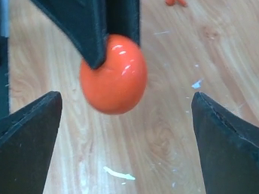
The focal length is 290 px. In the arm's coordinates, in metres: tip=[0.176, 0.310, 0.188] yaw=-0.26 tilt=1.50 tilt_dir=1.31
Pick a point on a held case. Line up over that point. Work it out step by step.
Held case: at (114, 74)
Going straight down, the gripper lands at: (140, 186)
Offset right in the picture ≈ -0.007 m
Offset up in the picture ≈ 0.019 m
Picture right, in the arm's axes = (cos(yaw), sin(yaw)) = (cos(-0.26), sin(-0.26)) = (0.966, -0.257)
Picture up, in the arm's axes = (-sin(yaw), cos(yaw)) = (0.257, 0.966)
Move = offset right × picture right + offset up × picture up = -0.007 × (0.966, -0.257) + 0.019 × (0.257, 0.966) = (-0.002, 0.020) m
Goal = tip + move = (0.176, 0.310) + (-0.002, 0.020) = (0.174, 0.330) m
Distance to move = √((-0.002)² + 0.020²) = 0.02010 m
Lined up to begin with (within 0.02 m)? 0.02010 ≥ 0.02, so no
